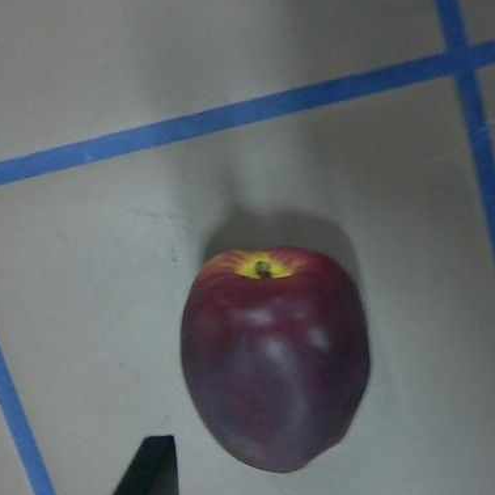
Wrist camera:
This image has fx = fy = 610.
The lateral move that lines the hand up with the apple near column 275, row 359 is 26 mm to the left.
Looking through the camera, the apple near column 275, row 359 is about 228 mm away.
